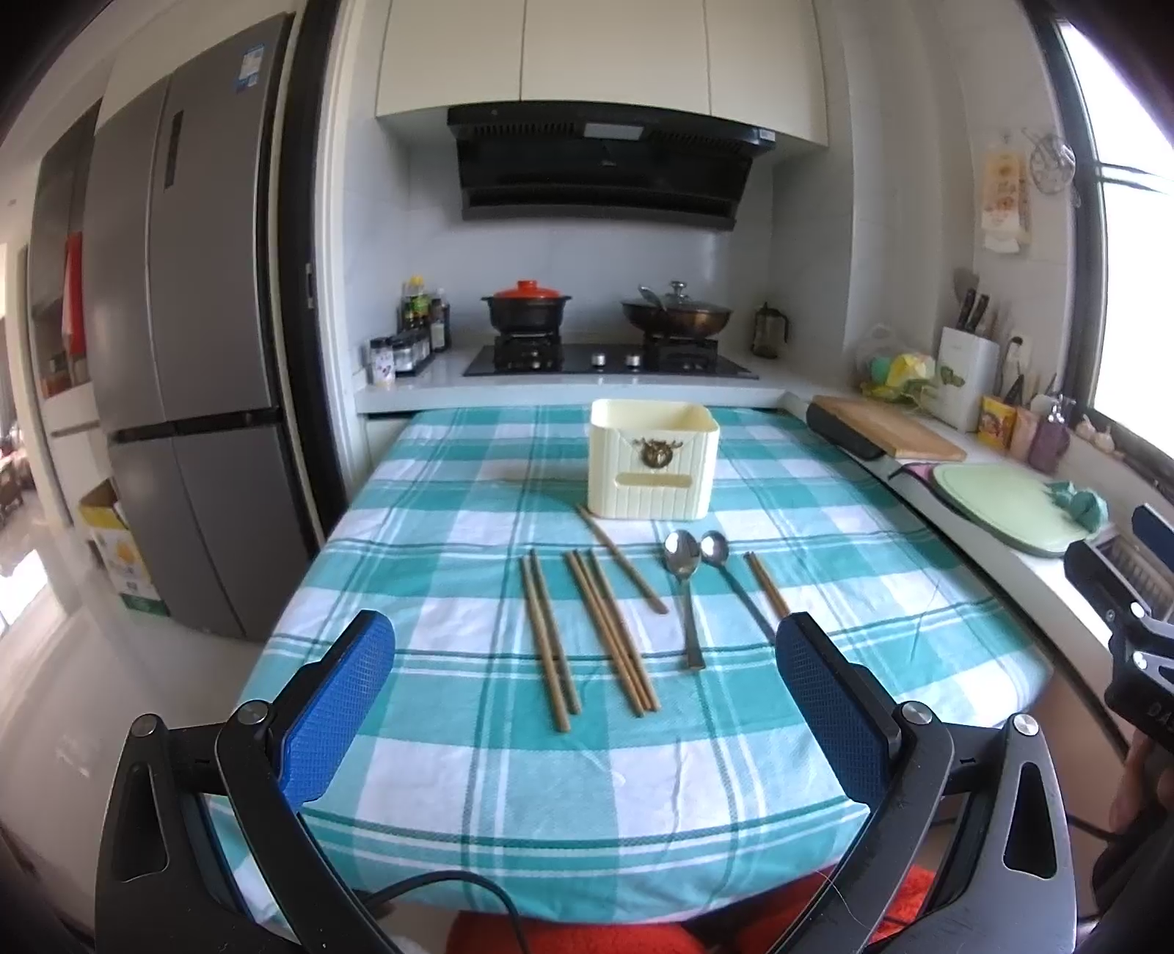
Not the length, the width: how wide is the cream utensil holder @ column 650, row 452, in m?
About 0.158m.
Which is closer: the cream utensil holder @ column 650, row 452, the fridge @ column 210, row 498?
The cream utensil holder.
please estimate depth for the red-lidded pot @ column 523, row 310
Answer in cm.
About 113.0cm.
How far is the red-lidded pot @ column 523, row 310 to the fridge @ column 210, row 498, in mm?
About 1029mm.
